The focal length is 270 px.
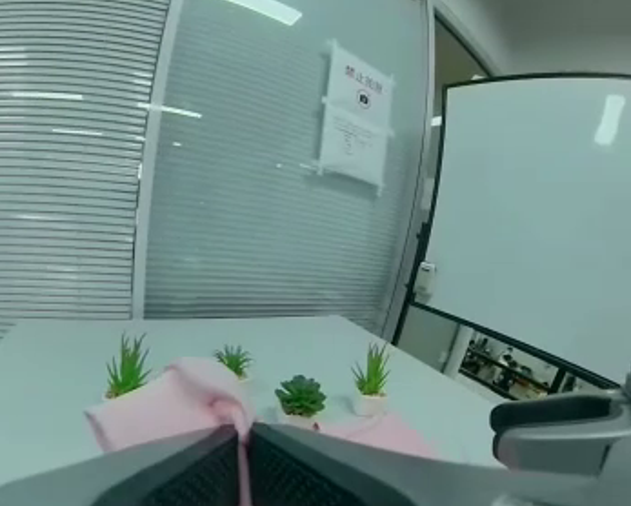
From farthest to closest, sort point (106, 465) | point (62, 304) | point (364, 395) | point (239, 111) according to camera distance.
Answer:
point (239, 111)
point (62, 304)
point (364, 395)
point (106, 465)

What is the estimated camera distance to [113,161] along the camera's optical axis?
0.569 m

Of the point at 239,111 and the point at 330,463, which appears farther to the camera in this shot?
the point at 239,111

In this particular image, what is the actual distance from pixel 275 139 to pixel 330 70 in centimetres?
34.1

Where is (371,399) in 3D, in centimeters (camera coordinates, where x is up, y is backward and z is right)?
(-24.0, -43.1, 10.4)

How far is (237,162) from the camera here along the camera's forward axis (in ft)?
2.565

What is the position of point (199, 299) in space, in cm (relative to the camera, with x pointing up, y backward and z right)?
(-13.8, -77.1, -34.9)

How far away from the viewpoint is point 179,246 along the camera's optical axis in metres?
0.714

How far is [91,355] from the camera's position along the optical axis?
15.19 inches

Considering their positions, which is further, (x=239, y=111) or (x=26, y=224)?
(x=239, y=111)

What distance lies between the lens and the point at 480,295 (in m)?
0.946

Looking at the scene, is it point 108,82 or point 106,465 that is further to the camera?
point 108,82

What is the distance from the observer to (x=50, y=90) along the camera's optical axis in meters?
0.438

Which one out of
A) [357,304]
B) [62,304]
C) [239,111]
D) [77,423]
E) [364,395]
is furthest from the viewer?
[357,304]

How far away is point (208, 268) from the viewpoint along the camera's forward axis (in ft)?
2.545

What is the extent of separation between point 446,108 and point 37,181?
1400 mm

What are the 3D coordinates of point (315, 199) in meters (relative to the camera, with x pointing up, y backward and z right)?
(0.186, -0.973, 0.003)

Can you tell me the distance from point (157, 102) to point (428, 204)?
110.9cm

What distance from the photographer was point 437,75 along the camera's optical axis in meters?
1.336

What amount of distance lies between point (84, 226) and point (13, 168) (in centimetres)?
24.6

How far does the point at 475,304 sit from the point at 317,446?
1.048 meters

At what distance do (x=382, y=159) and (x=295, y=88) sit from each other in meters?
0.441

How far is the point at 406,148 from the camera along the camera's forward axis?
121.8 centimetres
